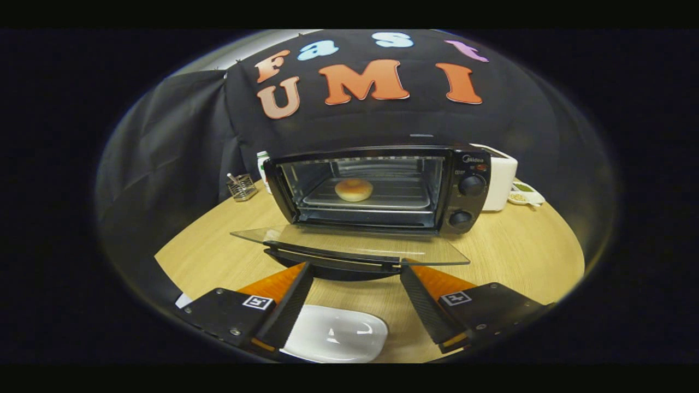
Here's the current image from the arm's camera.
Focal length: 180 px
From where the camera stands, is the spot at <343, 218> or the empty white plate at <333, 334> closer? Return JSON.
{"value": "empty white plate at <333, 334>"}

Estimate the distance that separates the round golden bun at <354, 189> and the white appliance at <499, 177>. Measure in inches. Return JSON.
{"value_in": 12.6}

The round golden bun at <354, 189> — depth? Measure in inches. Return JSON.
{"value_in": 13.8}

